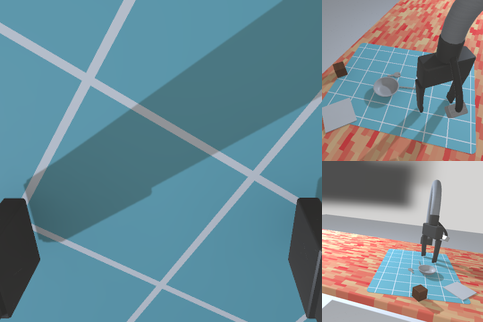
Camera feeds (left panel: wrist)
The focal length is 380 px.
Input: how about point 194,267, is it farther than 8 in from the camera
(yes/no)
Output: no
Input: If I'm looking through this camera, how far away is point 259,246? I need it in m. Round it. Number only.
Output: 0.13
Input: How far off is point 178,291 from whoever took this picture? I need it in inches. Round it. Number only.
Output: 6
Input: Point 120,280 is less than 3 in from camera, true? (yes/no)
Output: no
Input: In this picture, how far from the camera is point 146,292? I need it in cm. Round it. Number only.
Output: 14
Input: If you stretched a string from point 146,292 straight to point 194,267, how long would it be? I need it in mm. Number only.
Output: 22
